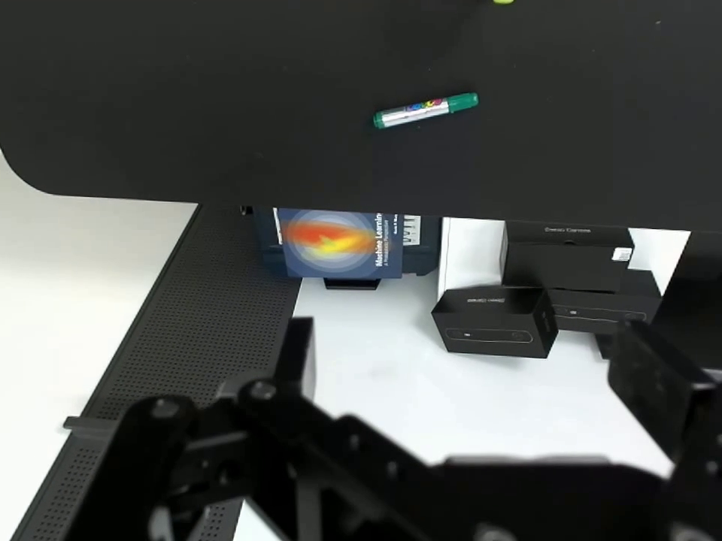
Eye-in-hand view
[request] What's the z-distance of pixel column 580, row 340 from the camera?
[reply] 44in
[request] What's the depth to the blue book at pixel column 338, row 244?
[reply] 42in
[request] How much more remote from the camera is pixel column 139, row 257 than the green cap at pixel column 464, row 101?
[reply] 26in
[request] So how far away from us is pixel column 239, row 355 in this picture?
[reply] 42in
